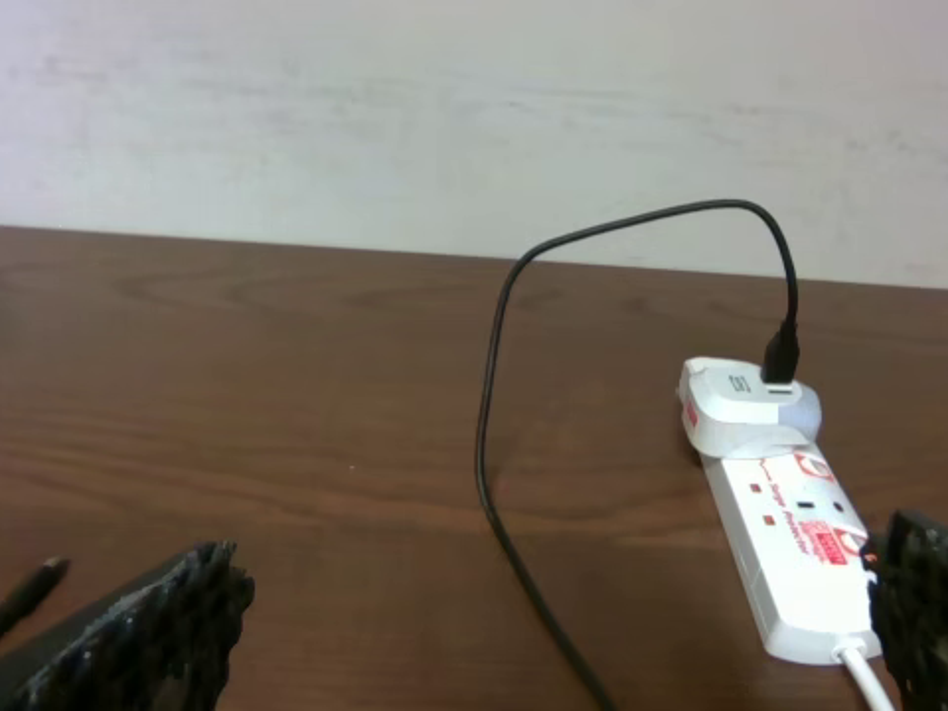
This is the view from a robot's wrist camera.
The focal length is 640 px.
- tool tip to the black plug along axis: 23.6 cm
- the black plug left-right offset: 13.0 cm right
